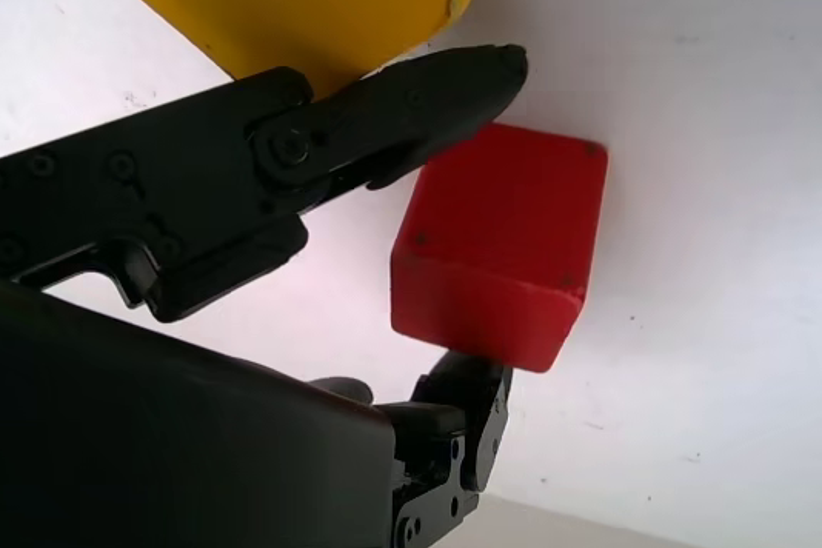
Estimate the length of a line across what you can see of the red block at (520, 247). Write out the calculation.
True span: about 4.6 cm
Edge pixels: (403, 222), (591, 263)
Span in pixels = sqrt((591 - 403)^2 + (263 - 222)^2) = 192 px
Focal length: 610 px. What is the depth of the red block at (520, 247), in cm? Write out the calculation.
Depth = focal length * true span / span in pixels = 610 * 4.6 / 192 = 14.6 cm
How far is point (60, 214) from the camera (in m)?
0.074
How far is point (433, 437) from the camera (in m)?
0.125
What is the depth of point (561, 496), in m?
0.423
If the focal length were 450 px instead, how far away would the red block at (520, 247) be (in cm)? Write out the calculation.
Depth = focal length * true span / span in pixels = 450 * 4.6 / 192 = 10.8 cm
